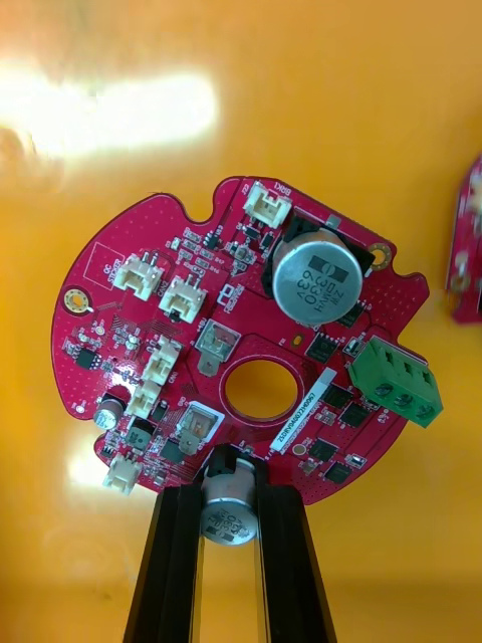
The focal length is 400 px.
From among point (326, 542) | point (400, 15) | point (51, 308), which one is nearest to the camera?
point (400, 15)

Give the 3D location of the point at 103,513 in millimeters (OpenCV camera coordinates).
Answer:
(-50, 79, 154)

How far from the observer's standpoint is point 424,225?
0.118m

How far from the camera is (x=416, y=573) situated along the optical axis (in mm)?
158

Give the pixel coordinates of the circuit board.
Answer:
[250, 301]

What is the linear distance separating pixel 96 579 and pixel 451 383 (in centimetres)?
16.1

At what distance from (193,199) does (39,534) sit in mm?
146

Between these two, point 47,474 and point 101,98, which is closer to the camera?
point 101,98

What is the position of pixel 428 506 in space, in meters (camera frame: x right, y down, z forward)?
(0.075, 0.074, 0.149)

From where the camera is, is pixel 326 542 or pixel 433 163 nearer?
pixel 433 163

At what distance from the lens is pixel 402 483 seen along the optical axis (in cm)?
14.6

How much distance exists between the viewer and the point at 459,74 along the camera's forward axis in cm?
10.7

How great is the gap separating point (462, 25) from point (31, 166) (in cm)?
12.6

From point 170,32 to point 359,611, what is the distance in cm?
22.2

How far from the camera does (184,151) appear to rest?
0.115 metres

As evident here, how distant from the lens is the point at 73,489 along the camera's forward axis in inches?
5.94

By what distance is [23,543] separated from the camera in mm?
159

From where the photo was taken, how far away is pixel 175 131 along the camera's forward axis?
114 mm
